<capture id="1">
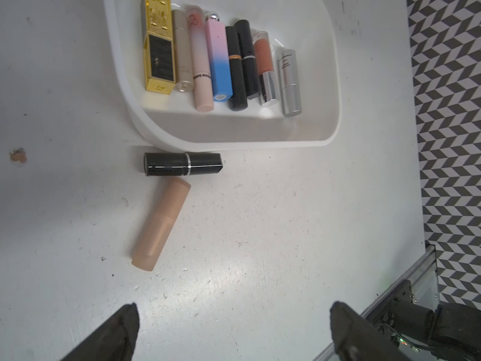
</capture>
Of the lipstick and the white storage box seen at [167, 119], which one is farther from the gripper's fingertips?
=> The lipstick
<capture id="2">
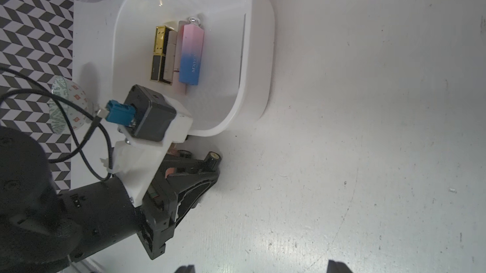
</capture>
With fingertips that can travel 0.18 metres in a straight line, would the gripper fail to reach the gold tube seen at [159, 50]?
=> Yes
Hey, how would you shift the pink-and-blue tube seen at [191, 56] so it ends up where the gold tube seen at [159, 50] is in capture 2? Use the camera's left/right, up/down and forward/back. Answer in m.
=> Left by 0.055 metres, up by 0.021 metres, forward by 0.031 metres
